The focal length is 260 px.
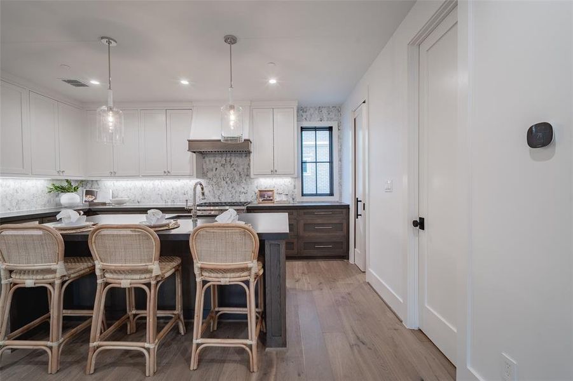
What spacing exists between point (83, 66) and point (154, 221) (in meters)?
2.36

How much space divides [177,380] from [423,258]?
195cm

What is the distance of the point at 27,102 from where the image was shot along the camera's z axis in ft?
11.5

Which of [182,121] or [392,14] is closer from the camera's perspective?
[392,14]

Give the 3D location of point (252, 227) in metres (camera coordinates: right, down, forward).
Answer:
(-0.27, 0.29, 2.04)

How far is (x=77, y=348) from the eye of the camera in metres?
1.95

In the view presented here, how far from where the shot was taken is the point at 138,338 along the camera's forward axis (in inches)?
81.7

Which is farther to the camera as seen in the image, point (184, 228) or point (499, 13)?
point (184, 228)

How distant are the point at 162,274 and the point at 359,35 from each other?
8.77ft

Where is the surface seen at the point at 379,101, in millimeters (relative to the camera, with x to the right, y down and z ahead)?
(1013, -974, 2818)

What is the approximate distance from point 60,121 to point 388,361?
5253mm

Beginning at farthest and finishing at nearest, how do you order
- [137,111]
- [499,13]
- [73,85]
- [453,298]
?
[137,111]
[73,85]
[453,298]
[499,13]

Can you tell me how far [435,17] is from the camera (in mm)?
1786

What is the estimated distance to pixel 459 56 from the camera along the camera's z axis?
4.83 ft

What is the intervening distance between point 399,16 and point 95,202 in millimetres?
5023

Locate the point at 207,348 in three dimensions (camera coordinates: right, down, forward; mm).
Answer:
(-599, 1196, 1947)

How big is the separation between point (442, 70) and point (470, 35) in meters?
0.45

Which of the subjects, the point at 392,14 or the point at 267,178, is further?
the point at 267,178

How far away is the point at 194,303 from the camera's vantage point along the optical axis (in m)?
2.30

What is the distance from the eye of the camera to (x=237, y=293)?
2.30m

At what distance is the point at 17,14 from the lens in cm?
213

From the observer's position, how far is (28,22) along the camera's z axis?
223 cm

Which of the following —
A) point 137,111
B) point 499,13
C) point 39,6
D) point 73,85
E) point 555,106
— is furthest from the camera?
point 137,111
